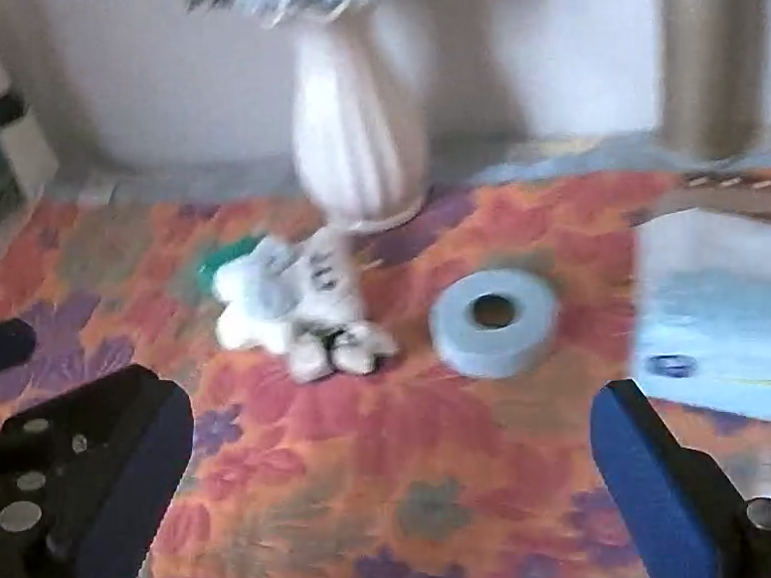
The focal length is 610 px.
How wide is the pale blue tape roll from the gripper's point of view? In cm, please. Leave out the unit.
6.8

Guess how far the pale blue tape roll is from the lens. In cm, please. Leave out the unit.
30.8

